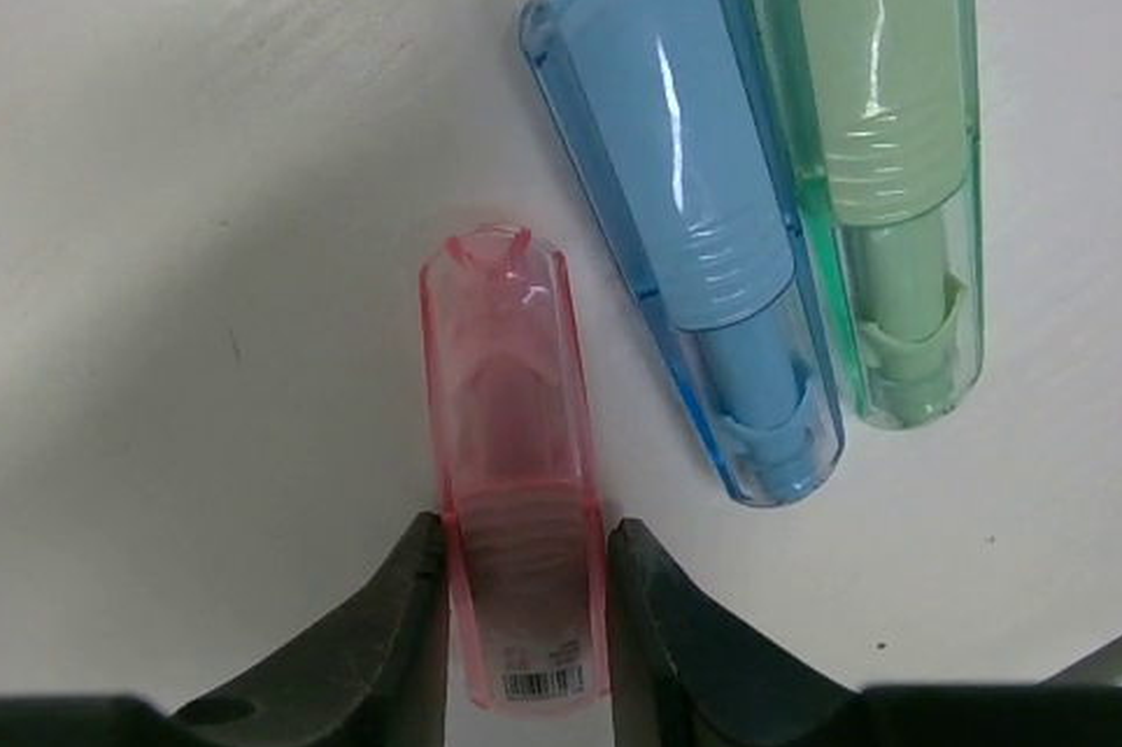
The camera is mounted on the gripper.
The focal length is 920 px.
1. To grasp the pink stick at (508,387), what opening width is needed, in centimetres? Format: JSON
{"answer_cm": 2.3}
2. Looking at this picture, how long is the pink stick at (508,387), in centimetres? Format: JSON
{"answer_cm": 7.5}
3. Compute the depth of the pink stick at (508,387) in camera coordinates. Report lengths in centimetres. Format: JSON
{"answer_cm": 12.7}
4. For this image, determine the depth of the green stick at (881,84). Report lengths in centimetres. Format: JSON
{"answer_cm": 10.8}
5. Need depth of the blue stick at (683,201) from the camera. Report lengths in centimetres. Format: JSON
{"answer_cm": 11.2}
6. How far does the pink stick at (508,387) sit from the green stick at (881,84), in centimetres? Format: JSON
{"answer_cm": 6.1}
